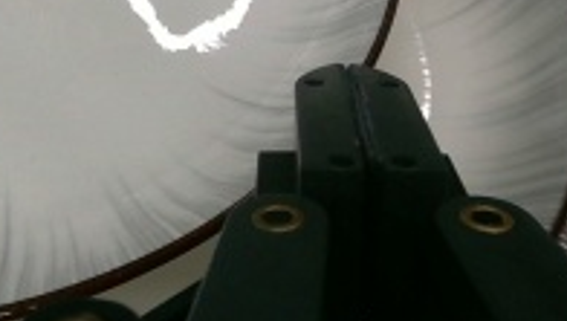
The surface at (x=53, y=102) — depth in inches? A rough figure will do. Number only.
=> 6
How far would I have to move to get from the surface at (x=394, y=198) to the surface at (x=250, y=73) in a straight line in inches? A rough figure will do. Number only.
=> 4
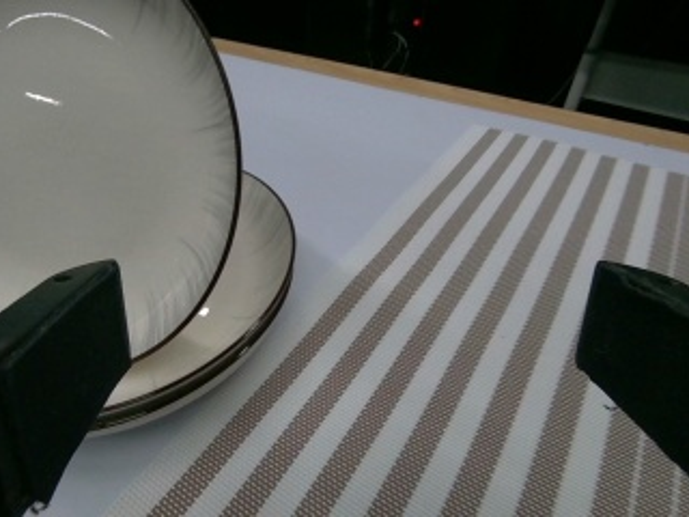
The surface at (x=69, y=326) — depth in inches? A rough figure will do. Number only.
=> 3
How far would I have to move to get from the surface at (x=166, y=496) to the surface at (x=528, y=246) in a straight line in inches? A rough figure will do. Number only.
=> 9
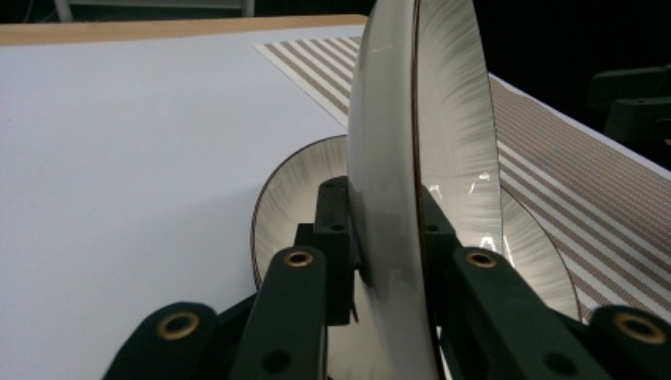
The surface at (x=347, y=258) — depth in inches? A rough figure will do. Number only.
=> 3
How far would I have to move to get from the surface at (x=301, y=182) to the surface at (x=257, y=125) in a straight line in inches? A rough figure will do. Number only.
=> 4
